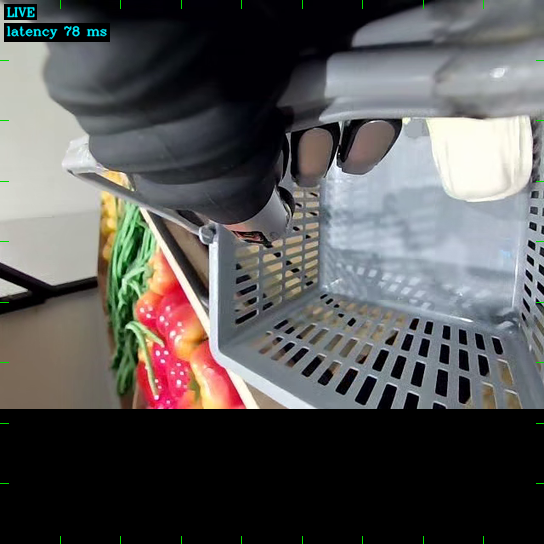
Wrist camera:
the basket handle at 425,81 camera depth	6.3 centimeters.
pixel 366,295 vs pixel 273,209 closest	Pixel 273,209.
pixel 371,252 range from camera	36.0 centimeters.
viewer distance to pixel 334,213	39.0 centimeters.
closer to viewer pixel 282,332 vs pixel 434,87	Pixel 434,87.
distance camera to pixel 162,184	7.1 centimeters.
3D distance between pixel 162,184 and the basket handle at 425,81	7.3 centimeters.
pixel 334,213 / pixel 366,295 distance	12.4 centimeters.
